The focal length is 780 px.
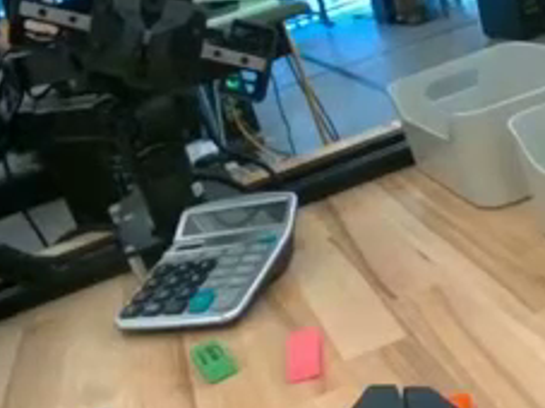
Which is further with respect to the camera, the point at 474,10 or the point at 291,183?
the point at 474,10

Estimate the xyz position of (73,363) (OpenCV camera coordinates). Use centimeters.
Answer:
(-14.9, 12.2, 59.2)

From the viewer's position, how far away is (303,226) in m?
0.707

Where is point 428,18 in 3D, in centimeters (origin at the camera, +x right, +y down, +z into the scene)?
(98.0, -114.4, 488.7)

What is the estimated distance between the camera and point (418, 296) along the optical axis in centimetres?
50.7

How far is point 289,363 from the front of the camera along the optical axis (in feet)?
1.577

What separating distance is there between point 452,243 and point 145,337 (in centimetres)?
24.2

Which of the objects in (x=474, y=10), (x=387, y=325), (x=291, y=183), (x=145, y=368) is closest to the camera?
(x=387, y=325)

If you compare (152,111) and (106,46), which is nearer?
(106,46)

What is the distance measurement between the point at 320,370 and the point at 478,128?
23.1 cm

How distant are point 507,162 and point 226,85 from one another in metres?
0.220

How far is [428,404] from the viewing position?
9.5 cm

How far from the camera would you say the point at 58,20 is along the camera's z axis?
0.567 metres

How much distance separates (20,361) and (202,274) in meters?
0.165

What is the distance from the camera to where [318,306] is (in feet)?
1.793

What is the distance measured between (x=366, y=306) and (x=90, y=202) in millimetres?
629

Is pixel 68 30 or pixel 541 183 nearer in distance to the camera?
pixel 541 183

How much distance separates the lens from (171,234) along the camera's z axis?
735 millimetres

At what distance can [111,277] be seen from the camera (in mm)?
747

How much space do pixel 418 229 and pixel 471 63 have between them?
233 mm

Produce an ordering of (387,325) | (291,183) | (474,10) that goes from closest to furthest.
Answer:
(387,325) → (291,183) → (474,10)

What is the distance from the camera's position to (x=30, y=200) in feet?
3.652

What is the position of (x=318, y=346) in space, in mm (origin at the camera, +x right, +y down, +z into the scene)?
(30, 92, 489)
